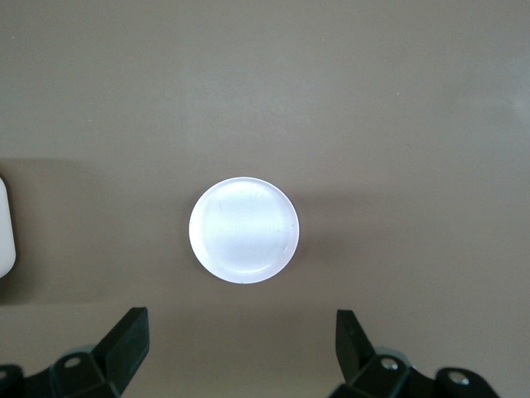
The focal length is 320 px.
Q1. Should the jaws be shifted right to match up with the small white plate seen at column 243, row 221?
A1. no

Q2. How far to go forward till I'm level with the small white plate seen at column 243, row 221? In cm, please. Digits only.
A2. 38.8

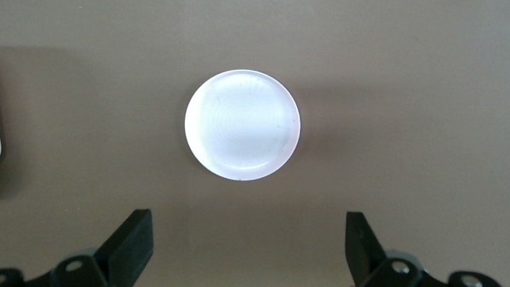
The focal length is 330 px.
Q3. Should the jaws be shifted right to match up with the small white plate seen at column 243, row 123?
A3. no

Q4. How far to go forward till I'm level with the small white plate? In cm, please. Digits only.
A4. 38.0

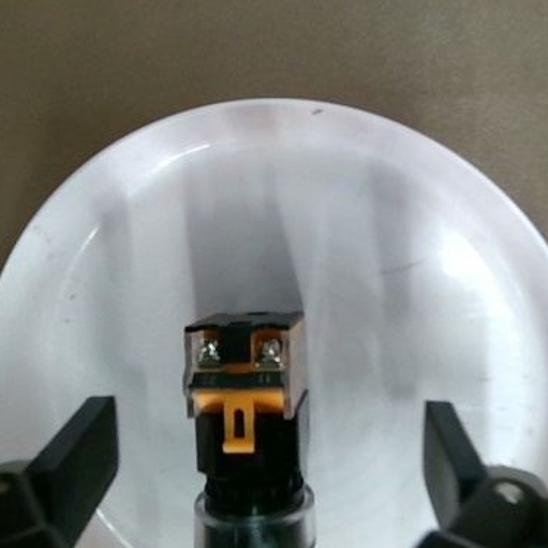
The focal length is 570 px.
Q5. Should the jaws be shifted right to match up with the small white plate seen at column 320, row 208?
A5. yes

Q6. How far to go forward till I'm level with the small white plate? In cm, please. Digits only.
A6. 2.0

